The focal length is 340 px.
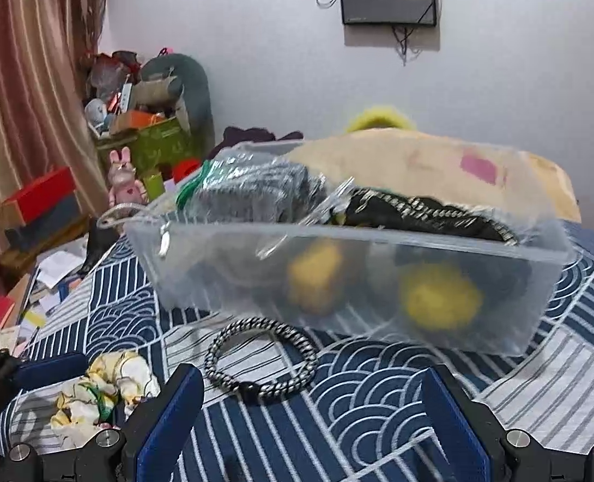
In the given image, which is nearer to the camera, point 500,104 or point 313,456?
point 313,456

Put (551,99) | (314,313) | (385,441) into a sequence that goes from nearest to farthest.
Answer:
(385,441) < (314,313) < (551,99)

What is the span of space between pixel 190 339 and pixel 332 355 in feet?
0.321

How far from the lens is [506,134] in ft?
4.026

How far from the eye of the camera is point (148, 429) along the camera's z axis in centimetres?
7.1

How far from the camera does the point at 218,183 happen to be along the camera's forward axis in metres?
0.196

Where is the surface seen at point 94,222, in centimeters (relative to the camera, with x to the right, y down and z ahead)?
(-50.0, -6.1, 72.7)

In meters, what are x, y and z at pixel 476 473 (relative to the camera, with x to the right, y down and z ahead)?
(0.043, 0.054, 0.058)

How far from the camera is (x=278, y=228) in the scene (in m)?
0.161

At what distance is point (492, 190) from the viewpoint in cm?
25.4

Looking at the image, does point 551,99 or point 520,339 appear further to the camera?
point 551,99

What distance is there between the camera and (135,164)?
149.4 cm

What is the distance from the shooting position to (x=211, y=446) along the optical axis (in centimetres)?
14.0

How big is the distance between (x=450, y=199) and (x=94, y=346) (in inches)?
12.87

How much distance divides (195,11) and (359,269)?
188.6cm

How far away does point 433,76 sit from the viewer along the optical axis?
1245mm

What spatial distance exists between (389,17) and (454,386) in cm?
145.0

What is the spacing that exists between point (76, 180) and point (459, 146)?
183.7cm

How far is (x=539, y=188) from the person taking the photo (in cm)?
16.0

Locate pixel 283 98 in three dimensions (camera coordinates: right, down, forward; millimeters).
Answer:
(-70, -707, 1563)

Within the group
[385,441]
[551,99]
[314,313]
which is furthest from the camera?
[551,99]

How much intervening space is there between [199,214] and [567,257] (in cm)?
19.6
